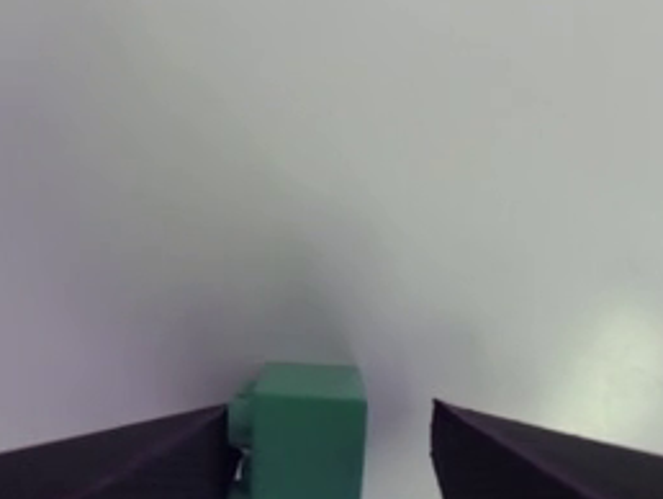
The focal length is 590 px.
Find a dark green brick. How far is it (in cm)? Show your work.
Pixel: (304, 461)
Edges: (240, 464), (363, 464)
Size in pixels = 363 − 240 = 123 px
Real size ≈ 2.5 cm
Distance from the camera = focal length × real size / size in pixels = 590 × 2.5 / 123 = 12.0 cm
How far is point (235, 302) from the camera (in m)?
0.123
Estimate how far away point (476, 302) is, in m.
0.125
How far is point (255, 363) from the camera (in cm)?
12.3
